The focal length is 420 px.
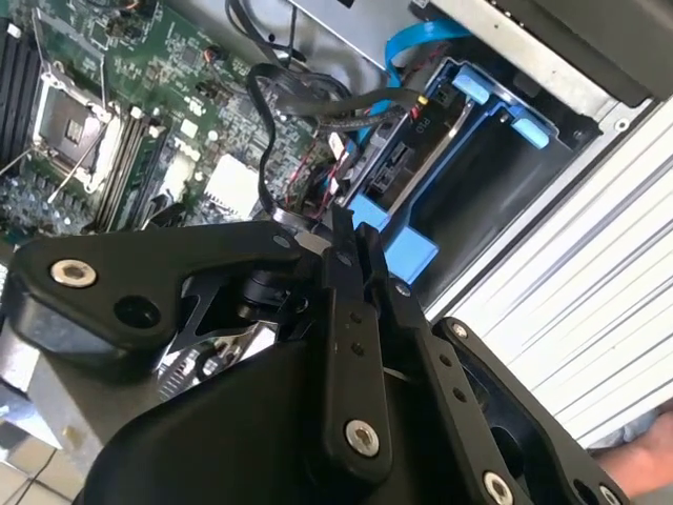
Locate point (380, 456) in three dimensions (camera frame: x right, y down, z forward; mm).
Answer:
(7, 31, 64)

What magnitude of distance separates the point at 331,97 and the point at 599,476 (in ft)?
0.989

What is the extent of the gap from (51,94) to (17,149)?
7.8 cm

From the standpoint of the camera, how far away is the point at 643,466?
602 millimetres

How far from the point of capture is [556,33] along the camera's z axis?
0.489ft

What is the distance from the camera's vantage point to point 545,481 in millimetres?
83

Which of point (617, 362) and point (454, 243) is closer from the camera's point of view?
point (454, 243)

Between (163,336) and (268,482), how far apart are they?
29 millimetres

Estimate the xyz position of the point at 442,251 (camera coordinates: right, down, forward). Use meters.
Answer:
(0.065, 0.001, 0.255)

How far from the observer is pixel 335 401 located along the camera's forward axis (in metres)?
0.069

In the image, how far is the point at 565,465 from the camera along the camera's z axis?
82mm

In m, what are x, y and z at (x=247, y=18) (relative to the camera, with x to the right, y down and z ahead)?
(-0.067, -0.178, 0.316)

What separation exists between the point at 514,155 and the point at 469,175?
0.071 meters

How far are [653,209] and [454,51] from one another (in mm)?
254

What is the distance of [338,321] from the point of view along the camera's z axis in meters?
0.090

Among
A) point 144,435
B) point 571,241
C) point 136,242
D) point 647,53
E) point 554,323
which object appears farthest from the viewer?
point 554,323

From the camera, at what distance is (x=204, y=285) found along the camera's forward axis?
92 mm

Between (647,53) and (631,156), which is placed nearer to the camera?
(647,53)

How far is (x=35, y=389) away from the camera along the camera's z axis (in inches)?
2.68

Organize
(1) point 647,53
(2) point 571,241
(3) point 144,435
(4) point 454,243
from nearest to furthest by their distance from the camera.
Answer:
1. (3) point 144,435
2. (1) point 647,53
3. (4) point 454,243
4. (2) point 571,241

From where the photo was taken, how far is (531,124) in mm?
170

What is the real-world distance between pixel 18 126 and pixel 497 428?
47.5cm
